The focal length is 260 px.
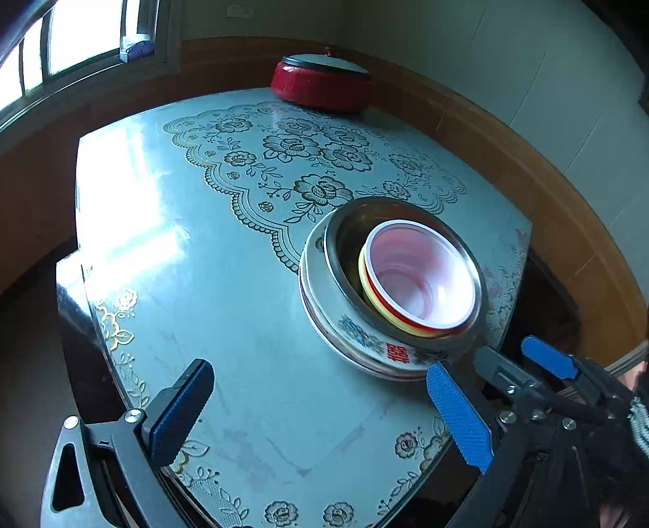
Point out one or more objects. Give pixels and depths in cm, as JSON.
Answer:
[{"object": "patterned ceramic bowl", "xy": [364, 341], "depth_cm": 19.1}, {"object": "yellow bowl", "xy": [366, 282], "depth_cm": 19.9}, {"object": "red lidded pot", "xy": [322, 84], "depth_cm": 58.3}, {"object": "table", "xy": [222, 286], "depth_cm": 24.6}, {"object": "steel bowl", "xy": [343, 245], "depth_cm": 22.5}]

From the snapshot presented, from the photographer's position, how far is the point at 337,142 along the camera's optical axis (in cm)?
52.3

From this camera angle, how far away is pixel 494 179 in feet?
3.782

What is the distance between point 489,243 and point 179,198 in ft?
1.813

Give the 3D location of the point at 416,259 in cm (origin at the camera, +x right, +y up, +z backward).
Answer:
(9.8, 0.6, -26.2)

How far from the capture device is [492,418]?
0.058m

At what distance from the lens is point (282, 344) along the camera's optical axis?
225 mm

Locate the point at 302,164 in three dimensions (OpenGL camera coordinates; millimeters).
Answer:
(-37, 176, -426)

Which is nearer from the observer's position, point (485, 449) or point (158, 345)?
point (485, 449)

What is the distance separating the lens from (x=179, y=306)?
220mm

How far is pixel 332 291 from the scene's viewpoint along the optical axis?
20.8 centimetres

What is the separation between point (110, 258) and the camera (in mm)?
227

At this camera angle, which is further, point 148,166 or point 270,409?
point 148,166

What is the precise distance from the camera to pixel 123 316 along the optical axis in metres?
0.194

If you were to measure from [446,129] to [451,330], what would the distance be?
147.8 centimetres

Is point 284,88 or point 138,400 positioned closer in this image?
point 138,400

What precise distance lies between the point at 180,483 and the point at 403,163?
0.656 m

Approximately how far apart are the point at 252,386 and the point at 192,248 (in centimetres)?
16.8
